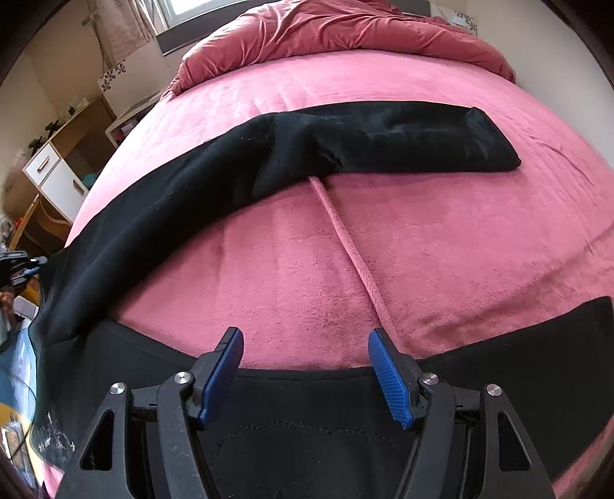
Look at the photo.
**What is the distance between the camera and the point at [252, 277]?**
Somewhere near 184 millimeters.

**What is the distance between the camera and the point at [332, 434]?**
Somewhere near 106 millimeters.

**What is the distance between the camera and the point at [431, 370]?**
Somewhere near 119 millimeters.

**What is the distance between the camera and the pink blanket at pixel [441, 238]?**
Somewhere near 173 millimeters.

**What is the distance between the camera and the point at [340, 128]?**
Somewhere near 199 millimeters.

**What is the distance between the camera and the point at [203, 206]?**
Somewhere near 203 millimeters.

